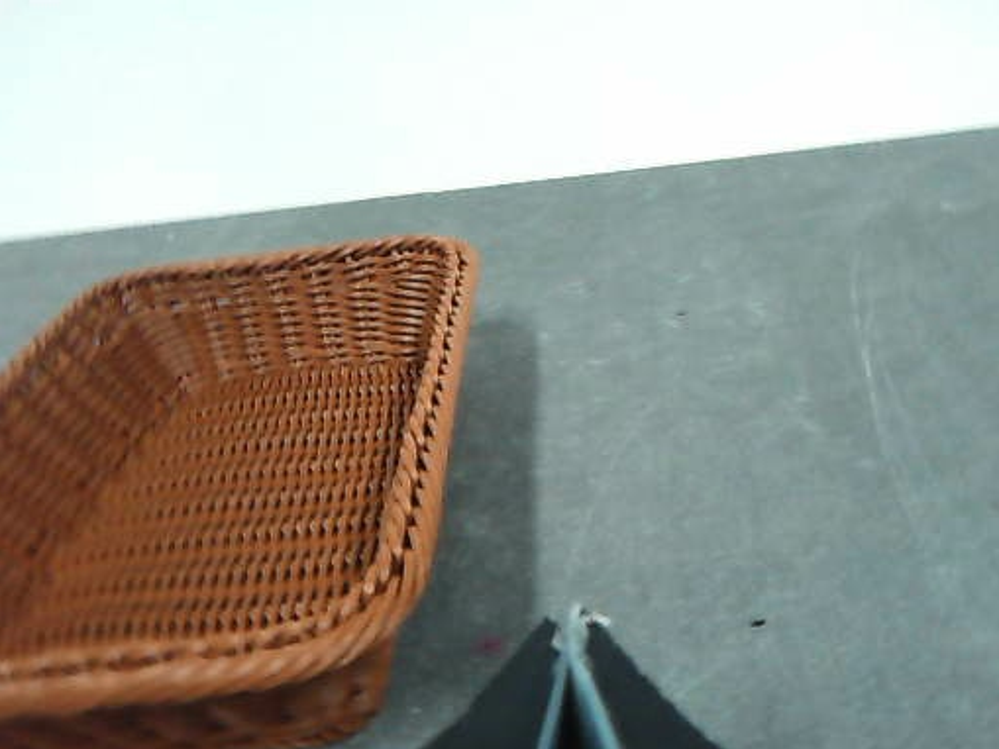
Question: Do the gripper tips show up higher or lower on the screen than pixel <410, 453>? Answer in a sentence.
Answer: In the 2D image, the gripper tips appear lower than pixel <410, 453>.

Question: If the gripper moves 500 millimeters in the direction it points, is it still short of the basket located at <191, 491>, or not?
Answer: no

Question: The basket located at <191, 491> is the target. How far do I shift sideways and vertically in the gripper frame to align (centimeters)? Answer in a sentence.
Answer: The alignment correction needed for the basket located at <191, 491> in the tool frame is 16.1 centimeters to the left and 7.1 centimeters down.

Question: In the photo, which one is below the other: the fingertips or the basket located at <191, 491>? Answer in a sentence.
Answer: The fingertips appear below the basket located at <191, 491> in the photo.

